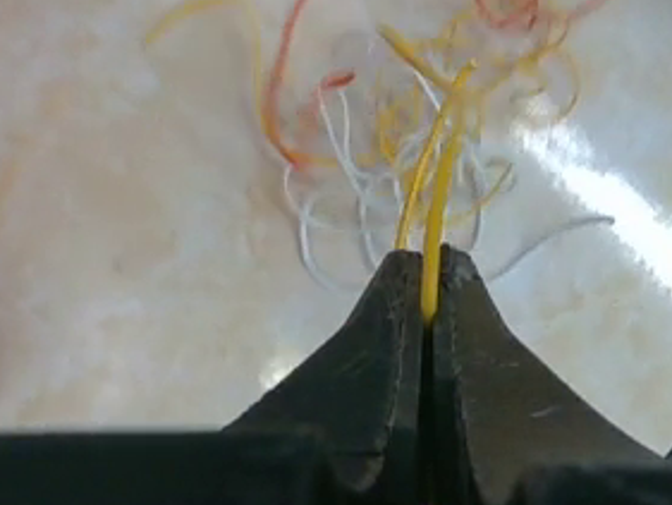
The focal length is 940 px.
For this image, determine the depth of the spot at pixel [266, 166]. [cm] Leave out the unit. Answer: 36.5
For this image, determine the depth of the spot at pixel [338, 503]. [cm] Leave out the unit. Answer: 4.3
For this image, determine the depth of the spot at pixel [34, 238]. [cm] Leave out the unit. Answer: 36.3
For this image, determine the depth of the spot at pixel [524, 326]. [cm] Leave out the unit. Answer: 35.7
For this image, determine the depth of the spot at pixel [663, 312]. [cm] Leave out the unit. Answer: 35.7
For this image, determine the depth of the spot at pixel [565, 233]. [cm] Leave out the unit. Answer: 36.1
